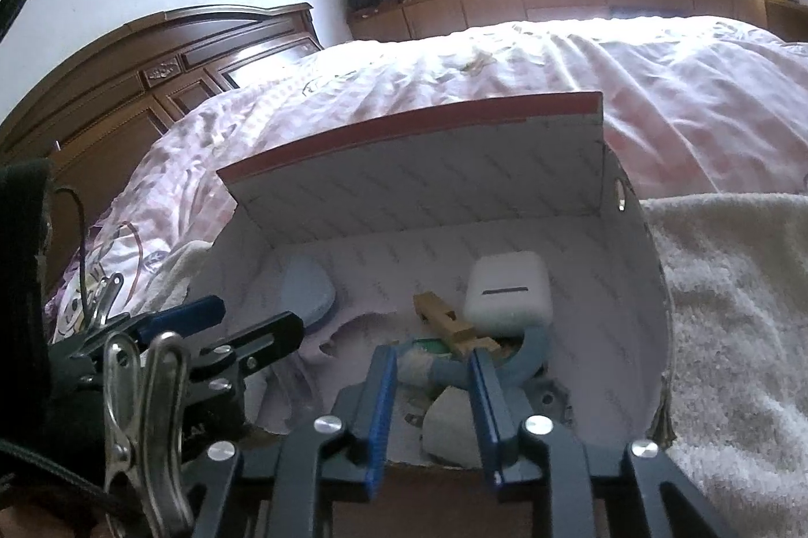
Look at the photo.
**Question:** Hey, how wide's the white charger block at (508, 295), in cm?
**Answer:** ~4.1 cm.

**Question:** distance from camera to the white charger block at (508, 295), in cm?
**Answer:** ~16.0 cm.

